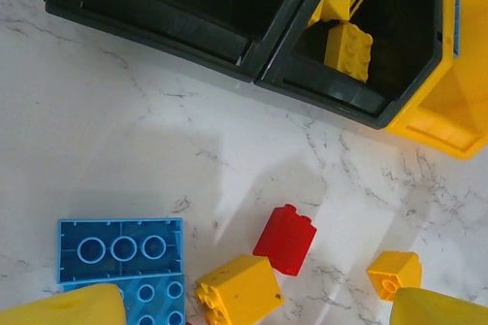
**Question:** Report the longest visible dimension of the blue brick @ (x=96, y=249).
**Answer:** Somewhere around 6.4 centimeters.

**Question:** Measure the width of the blue brick @ (x=96, y=249) from the image.
**Answer:** About 3.1 centimeters.

**Question:** Between the yellow lego @ (x=239, y=293) and the red lego @ (x=286, y=238), which is at greater depth?
**Answer:** The red lego is further away.

